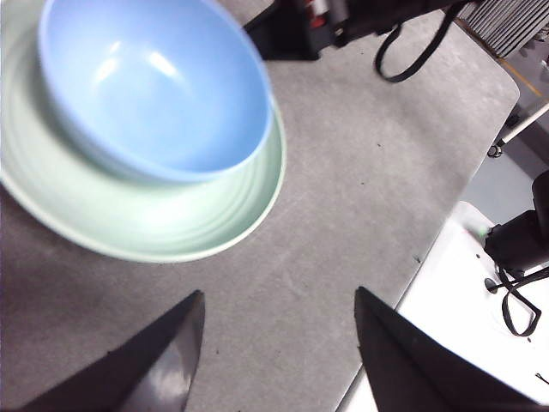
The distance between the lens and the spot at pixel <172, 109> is 30.4 cm.
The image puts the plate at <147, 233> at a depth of 28.1 cm.
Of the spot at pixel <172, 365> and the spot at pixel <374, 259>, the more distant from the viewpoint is the spot at pixel <374, 259>.
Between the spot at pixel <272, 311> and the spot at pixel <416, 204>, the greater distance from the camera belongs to the spot at pixel <416, 204>.
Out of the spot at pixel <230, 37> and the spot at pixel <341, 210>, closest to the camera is the spot at pixel <230, 37>.
